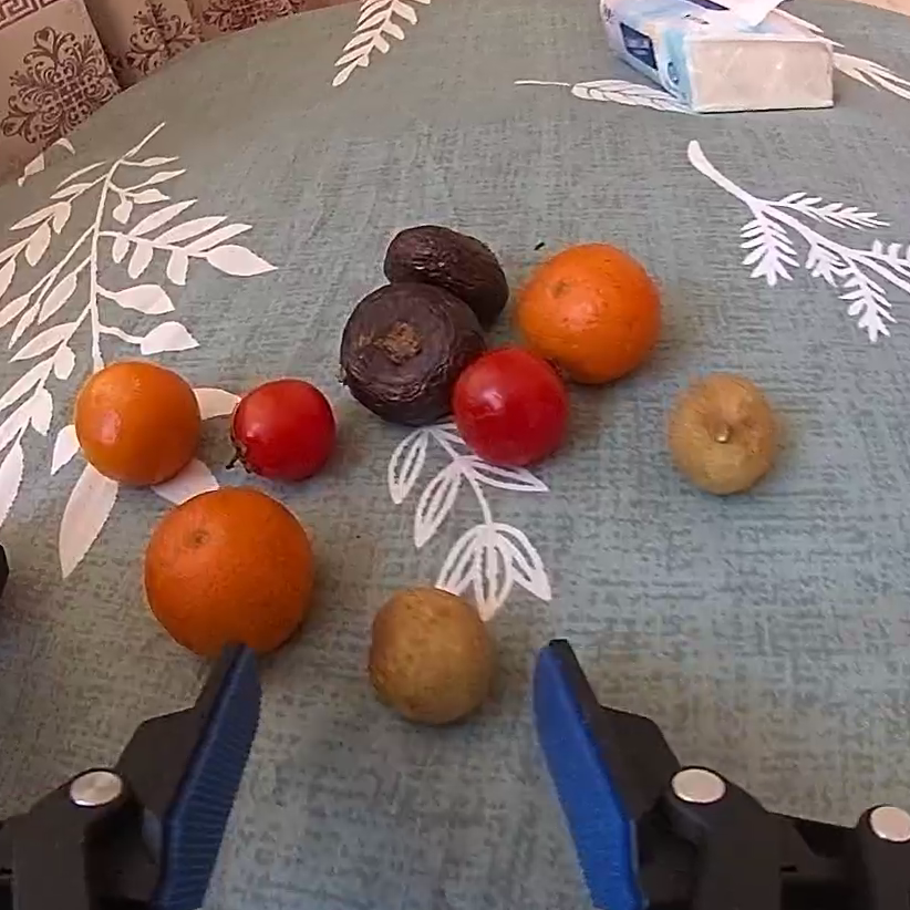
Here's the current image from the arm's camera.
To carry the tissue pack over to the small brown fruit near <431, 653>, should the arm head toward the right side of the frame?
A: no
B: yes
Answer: A
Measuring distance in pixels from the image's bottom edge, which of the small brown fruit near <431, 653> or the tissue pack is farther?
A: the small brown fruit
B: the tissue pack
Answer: B
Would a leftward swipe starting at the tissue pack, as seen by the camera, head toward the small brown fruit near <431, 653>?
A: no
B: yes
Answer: B
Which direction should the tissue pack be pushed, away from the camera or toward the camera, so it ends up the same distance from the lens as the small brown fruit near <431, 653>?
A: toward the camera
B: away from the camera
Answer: A
